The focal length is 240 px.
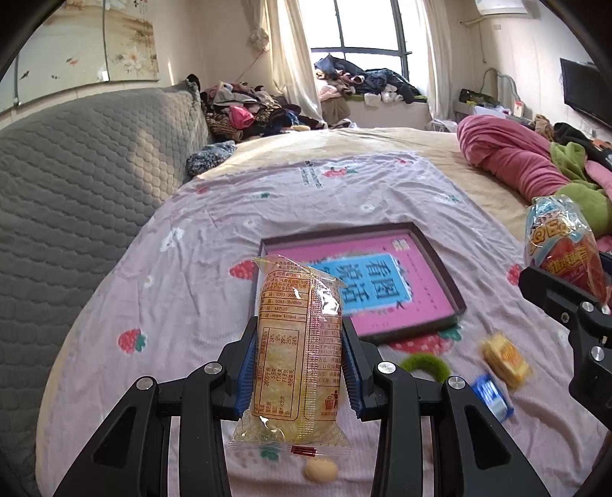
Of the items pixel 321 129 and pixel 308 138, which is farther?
pixel 321 129

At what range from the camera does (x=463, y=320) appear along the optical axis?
0.28 m

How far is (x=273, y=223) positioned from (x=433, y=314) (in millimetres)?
376

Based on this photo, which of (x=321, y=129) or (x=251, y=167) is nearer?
(x=251, y=167)

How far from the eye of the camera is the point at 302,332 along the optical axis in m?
0.10

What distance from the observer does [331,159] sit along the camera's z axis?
2.759 feet

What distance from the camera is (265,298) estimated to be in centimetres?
11.0

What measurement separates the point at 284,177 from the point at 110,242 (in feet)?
1.96

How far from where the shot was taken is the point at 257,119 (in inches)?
60.17

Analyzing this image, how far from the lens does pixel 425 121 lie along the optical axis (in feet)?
7.49

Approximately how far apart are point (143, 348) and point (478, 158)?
1.14 metres

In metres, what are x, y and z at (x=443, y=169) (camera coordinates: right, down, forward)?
(0.527, -0.344, 0.718)

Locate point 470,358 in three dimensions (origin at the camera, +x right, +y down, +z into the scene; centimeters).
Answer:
(22.2, 12.8, 23.4)

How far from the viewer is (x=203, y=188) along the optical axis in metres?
0.76

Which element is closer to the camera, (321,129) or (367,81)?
(321,129)

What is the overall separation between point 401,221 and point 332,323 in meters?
0.44

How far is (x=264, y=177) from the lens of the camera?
754 millimetres

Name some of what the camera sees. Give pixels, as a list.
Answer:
- clear-wrapped yellow cake packet [297, 344]
